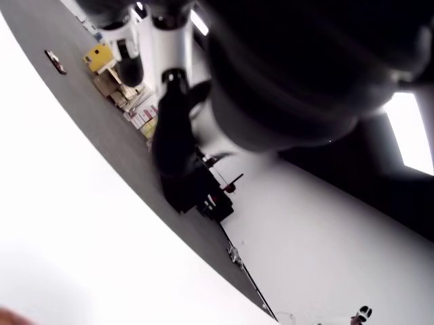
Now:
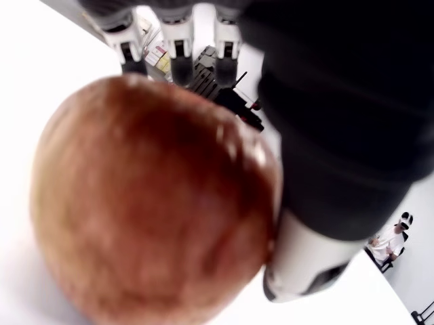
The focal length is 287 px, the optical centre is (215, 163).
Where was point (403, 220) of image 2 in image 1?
[361, 313]
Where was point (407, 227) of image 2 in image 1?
[364, 320]
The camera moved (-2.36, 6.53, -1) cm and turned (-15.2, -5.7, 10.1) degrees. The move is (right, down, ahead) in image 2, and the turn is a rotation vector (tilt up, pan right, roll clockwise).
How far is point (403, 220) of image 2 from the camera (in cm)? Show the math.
Same point in image 1: (361, 313)
Lens distortion: too large to triangulate
Estimated depth ~ 290.3 cm
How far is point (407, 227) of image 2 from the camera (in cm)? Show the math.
Same point in image 1: (364, 320)
Lens distortion: too large to triangulate
Estimated depth ~ 287.4 cm
